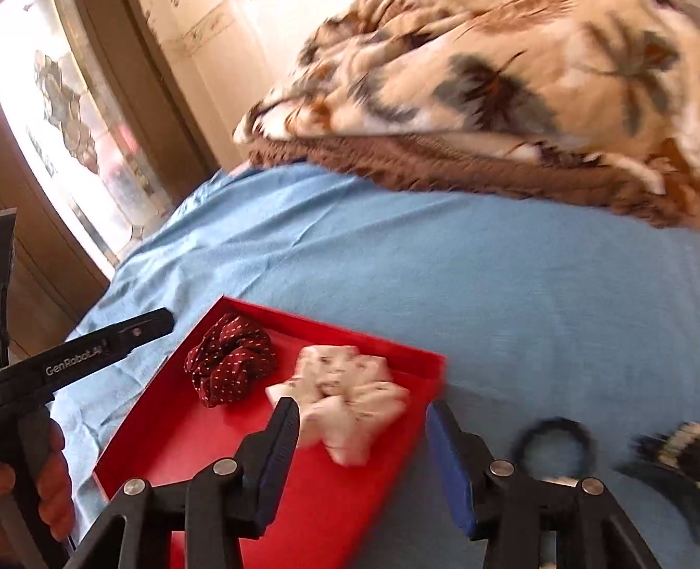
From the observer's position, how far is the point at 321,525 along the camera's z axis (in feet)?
0.518

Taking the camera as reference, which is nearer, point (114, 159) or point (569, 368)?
point (569, 368)

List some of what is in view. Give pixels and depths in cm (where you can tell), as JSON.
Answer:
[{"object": "window", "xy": [64, 119]}, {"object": "red tray", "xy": [174, 431], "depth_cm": 23.9}, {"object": "folded patterned blanket", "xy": [497, 77], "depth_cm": 27.4}, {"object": "dark red dotted scrunchie", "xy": [228, 361], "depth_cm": 25.4}, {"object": "white scrunchie", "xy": [345, 400], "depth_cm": 19.3}, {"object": "black hair tie", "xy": [554, 444]}]

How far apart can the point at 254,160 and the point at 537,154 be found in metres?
0.608

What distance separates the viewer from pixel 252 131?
699mm

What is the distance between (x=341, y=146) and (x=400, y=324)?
0.362 meters

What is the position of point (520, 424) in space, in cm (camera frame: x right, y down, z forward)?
(11.2, 8.9, 17.3)

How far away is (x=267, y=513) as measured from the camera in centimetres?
6.4

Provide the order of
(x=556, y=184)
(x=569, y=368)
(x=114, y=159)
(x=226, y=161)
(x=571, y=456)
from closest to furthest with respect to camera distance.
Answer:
(x=571, y=456)
(x=569, y=368)
(x=556, y=184)
(x=114, y=159)
(x=226, y=161)

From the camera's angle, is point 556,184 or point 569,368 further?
point 556,184

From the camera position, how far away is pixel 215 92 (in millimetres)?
974

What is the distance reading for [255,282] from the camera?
0.377 m

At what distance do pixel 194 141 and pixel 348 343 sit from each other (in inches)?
44.68

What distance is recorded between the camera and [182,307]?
39.0cm

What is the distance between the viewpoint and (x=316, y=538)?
152 mm

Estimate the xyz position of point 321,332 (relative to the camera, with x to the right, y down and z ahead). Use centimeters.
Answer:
(-2.3, 3.8, 25.0)

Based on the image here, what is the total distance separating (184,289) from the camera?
41.6 centimetres

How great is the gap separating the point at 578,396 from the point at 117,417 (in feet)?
1.482
